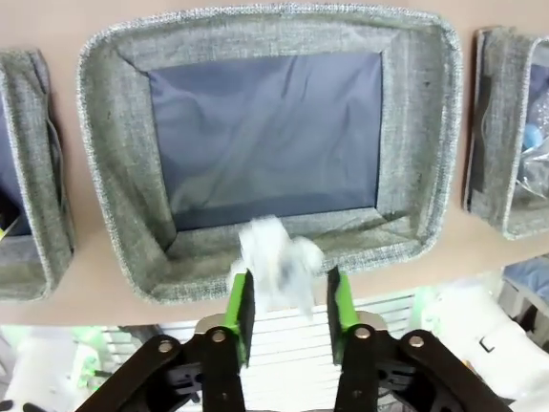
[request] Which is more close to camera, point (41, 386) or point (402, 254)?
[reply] point (402, 254)
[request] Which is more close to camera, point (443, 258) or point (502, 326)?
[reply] point (443, 258)
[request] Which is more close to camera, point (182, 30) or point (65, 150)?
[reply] point (182, 30)
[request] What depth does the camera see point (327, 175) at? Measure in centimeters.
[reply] 33.4 centimeters
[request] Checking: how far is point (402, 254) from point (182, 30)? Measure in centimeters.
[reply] 27.4 centimeters
